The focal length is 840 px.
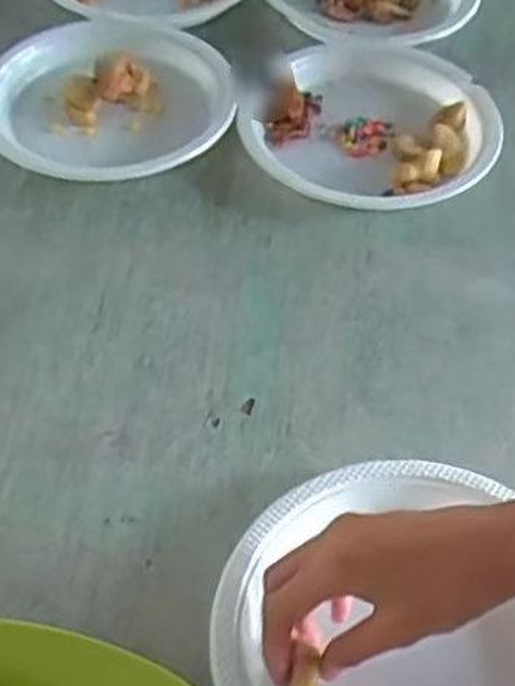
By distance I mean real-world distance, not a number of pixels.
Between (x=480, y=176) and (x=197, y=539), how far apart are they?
36.0 cm

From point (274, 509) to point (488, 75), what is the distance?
0.47 m

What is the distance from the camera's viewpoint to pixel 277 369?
549 mm

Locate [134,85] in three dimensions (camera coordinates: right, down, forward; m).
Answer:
(-0.101, -0.211, 0.717)

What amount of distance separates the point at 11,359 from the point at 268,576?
249mm

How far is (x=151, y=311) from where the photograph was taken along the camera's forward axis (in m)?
0.59

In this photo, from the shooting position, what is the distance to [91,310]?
0.58 metres

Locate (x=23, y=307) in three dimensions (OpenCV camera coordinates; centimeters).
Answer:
(-16.1, -2.4, 58.6)

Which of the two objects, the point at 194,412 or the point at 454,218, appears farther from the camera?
the point at 454,218

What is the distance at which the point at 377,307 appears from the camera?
589 millimetres

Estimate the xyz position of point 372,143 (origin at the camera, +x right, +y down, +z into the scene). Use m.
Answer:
(0.094, -0.161, 0.698)

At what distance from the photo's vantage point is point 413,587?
350 mm

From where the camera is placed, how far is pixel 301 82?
0.74 meters

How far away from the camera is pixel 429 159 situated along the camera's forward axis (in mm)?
656

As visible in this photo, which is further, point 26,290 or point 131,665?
point 26,290

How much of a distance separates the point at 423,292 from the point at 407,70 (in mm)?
246

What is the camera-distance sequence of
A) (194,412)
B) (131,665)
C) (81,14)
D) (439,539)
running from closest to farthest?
(439,539)
(131,665)
(194,412)
(81,14)

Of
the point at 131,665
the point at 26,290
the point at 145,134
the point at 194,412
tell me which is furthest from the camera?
the point at 145,134

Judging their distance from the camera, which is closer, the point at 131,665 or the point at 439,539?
the point at 439,539

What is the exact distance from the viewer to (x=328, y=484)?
18.62 inches

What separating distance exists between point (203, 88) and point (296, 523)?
1.410 ft

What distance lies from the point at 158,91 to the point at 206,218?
6.19 inches

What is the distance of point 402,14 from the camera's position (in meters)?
0.82
